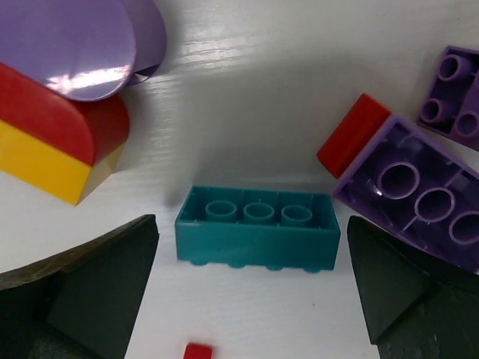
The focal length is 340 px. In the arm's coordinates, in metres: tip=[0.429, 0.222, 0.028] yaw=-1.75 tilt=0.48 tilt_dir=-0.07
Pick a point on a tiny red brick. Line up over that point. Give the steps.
Tiny red brick: pixel (197, 358)
Where the gripper would land: (251, 224)
Offset right in the image ≈ -0.032 m
Offset up in the image ≈ -0.093 m
Image right, in the arm's axes = (cos(yaw), sin(yaw)) = (cos(-1.75), sin(-1.75)) = (-0.178, -0.984)
Image up, in the arm's axes = (-sin(yaw), cos(yaw)) = (0.984, -0.178)
Move = offset right × image right + offset up × image up = -0.032 × (-0.178, -0.984) + (-0.093) × (0.984, -0.178) = (-0.086, 0.048) m
New position = tip + move = (0.429, 0.222) + (-0.086, 0.048) = (0.343, 0.270) m
Length of the move = √((-0.086)² + 0.048²) = 0.098 m
Lined up already (within 0.02 m)? 0.098 ≥ 0.02, so no
